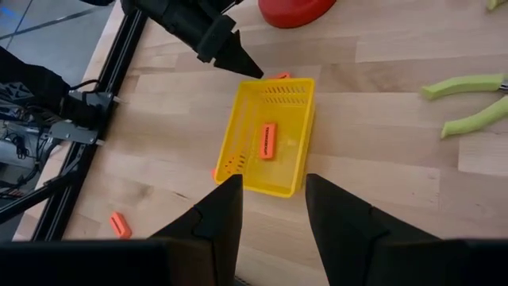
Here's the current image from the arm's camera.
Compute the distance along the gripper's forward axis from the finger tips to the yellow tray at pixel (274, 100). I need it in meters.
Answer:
0.288 meters.
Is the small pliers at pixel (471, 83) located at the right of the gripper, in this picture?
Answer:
Yes.
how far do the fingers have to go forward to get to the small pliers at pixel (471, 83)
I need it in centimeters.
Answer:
19.0 centimeters.
